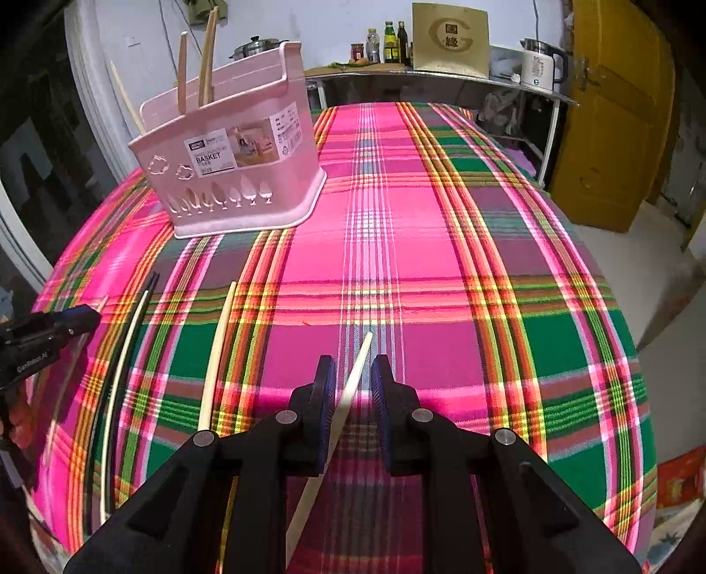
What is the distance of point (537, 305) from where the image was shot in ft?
0.438

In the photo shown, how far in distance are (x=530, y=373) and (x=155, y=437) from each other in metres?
0.208

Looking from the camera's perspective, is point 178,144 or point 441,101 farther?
point 441,101

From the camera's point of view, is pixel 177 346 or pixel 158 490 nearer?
pixel 158 490

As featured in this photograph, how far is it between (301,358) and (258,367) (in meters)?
0.024

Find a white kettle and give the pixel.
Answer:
(540, 64)

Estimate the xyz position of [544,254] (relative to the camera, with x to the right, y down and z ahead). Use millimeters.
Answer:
(136, -29, 155)

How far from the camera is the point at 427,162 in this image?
0.246m

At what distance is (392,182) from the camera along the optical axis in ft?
0.739

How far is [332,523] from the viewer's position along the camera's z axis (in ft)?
0.278

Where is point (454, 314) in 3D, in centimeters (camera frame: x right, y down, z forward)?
(5.6, 1.0, 13.9)

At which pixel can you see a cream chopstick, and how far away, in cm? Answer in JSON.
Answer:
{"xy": [339, 423], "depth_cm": 11.3}

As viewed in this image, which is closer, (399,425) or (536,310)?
(399,425)

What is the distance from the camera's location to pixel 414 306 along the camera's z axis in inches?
5.73

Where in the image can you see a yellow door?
(613, 110)

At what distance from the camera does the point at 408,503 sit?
87 mm

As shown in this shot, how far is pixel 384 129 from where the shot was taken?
325mm

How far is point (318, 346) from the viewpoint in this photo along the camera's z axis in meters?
0.138

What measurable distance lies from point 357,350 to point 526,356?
90 mm

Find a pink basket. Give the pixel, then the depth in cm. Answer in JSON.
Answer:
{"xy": [229, 176], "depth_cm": 17.2}

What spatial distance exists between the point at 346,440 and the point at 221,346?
0.287 feet
